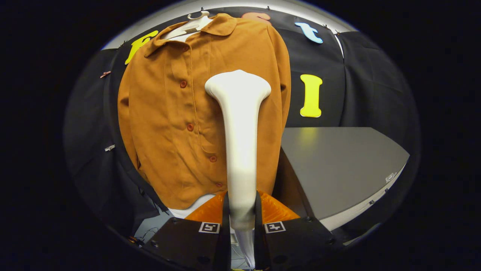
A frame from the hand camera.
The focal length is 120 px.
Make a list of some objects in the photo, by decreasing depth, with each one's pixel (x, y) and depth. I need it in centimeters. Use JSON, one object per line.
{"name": "yellow foam letter", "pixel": [310, 108], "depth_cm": 66.6}
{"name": "brown button-up shirt", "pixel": [172, 131], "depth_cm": 22.0}

